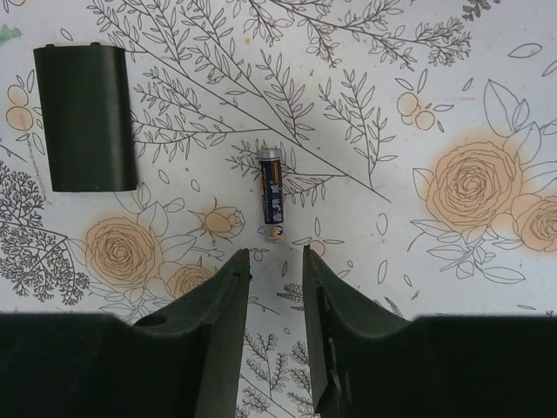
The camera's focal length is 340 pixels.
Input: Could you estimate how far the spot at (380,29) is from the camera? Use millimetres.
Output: 138 millimetres
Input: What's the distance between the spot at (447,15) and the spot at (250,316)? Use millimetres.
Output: 163 millimetres
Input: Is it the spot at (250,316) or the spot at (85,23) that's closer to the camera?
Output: the spot at (85,23)
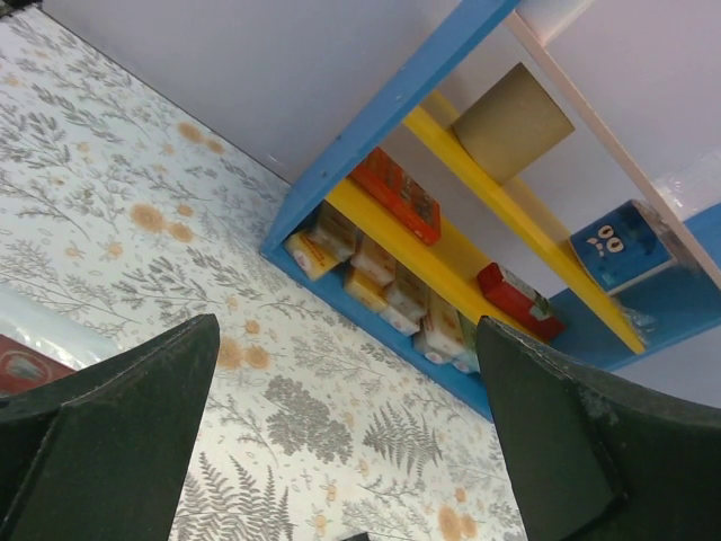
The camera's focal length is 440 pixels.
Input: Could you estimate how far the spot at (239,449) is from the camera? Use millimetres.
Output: 427 millimetres
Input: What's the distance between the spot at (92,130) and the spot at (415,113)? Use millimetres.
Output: 382 millimetres
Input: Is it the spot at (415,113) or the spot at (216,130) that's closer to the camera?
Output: the spot at (415,113)
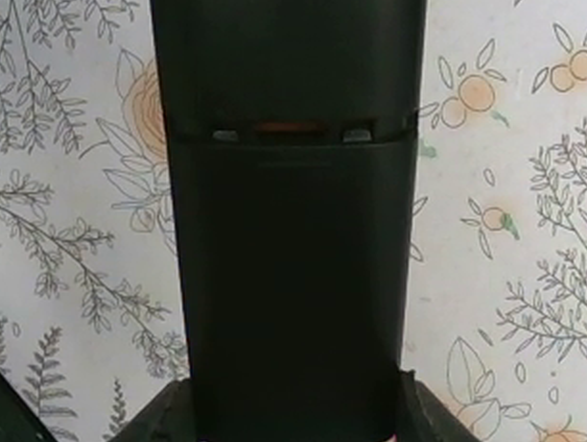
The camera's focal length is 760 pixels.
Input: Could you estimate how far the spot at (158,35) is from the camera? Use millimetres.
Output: 110 millimetres
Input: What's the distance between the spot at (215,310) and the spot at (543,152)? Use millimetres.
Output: 171 millimetres
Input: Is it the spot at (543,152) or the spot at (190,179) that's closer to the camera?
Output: the spot at (190,179)
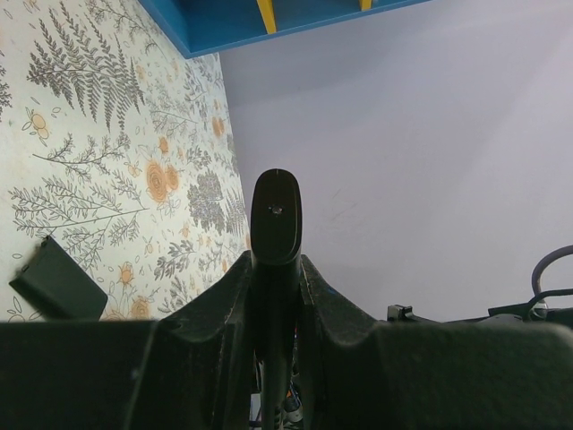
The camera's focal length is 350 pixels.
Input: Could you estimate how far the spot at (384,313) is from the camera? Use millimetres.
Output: 765 millimetres
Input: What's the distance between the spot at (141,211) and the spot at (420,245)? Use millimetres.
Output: 599 millimetres
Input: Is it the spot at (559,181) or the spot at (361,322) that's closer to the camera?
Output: the spot at (361,322)
